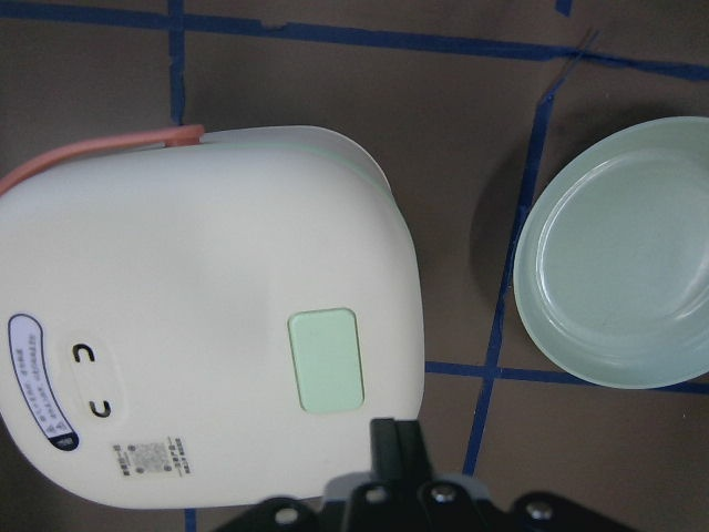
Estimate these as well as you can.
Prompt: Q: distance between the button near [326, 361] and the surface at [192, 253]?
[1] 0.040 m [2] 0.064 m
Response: [2]

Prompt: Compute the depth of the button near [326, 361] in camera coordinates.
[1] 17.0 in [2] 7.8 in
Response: [2]

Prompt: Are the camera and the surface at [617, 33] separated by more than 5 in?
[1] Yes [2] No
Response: [1]

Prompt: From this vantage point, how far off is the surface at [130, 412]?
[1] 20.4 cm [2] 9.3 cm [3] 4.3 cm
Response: [1]

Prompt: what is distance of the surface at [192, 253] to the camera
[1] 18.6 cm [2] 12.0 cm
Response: [1]

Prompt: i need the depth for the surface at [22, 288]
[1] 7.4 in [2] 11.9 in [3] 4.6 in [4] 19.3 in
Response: [1]

